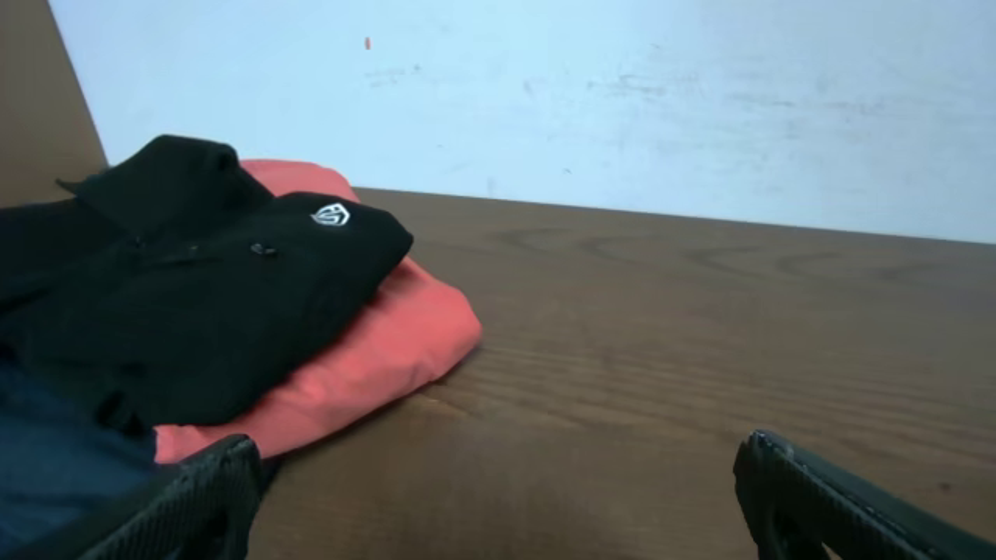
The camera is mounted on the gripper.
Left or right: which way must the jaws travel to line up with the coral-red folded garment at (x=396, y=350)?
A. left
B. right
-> A. left
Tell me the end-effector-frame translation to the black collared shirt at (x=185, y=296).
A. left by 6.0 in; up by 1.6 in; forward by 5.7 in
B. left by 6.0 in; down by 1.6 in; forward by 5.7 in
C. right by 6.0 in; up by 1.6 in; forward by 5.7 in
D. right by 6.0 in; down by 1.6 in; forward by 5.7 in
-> B. left by 6.0 in; down by 1.6 in; forward by 5.7 in
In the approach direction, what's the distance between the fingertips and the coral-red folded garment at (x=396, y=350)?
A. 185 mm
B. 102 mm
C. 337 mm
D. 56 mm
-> A. 185 mm
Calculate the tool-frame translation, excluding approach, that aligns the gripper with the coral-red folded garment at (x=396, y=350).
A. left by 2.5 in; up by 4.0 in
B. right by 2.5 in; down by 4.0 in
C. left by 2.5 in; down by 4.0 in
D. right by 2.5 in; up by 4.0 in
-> C. left by 2.5 in; down by 4.0 in
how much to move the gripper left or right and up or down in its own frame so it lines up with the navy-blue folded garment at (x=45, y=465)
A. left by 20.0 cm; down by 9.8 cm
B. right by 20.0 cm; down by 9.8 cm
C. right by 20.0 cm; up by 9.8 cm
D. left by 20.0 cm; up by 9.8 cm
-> A. left by 20.0 cm; down by 9.8 cm
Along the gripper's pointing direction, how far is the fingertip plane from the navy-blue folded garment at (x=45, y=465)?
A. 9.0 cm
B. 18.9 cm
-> A. 9.0 cm
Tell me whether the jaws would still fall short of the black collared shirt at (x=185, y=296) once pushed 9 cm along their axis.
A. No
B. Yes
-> B. Yes
